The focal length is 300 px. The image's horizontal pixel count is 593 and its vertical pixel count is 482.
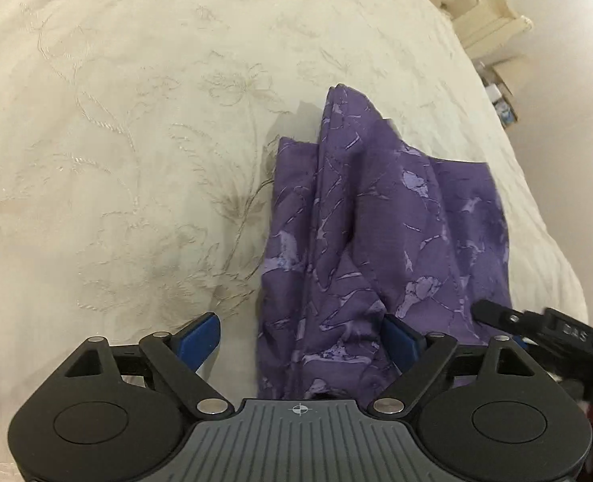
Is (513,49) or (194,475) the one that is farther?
(513,49)

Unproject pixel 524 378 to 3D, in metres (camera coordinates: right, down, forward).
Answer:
(0.065, 0.038, 0.060)

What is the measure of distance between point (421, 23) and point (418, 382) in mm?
907

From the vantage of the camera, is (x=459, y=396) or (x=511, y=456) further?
(x=459, y=396)

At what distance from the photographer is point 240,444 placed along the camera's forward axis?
0.167 feet

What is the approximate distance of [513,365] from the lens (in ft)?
0.236

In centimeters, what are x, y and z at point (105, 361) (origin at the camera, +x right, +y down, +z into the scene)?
(-5.8, 3.6, 7.3)

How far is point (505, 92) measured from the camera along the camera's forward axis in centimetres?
126.2

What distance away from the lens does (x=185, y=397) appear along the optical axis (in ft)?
0.212

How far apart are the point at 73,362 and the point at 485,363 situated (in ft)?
0.421

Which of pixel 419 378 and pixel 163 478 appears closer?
pixel 163 478

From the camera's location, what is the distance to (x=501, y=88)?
1.246 metres

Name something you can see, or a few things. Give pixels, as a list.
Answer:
- cream embroidered bedspread (123, 163)

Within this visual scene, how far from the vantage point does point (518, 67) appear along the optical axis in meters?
1.080

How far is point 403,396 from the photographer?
2.51 inches

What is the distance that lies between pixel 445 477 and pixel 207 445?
0.049 metres

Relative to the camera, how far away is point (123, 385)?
0.064 metres

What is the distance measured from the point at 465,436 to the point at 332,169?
0.143 meters
